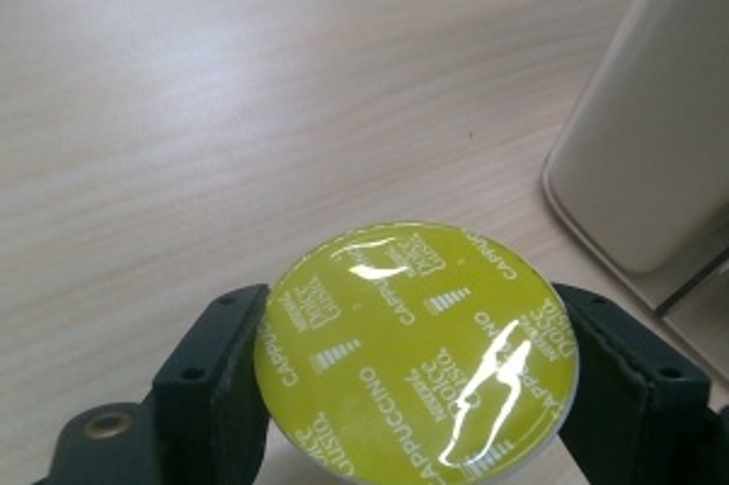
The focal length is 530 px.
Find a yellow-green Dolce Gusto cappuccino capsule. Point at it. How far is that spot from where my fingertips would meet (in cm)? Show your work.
Where the fingertips would meet: at (401, 326), depth ≈ 11.4 cm
Yellow-green Dolce Gusto cappuccino capsule: at (417, 345), depth ≈ 7.9 cm
Forward = object depth - fingertip depth = 7.9 - 11.4 = -3.5 cm
Right of the fingertips ≈ 0.0 cm
Down from the fingertips ≈ 0.1 cm
Total distance = √(forward² + right² + down²) = √((-3.5)² + 0.0² + 0.1²) = 3.5 cm
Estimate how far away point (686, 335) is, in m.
0.181
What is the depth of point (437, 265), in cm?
8.8
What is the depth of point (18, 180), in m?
0.179
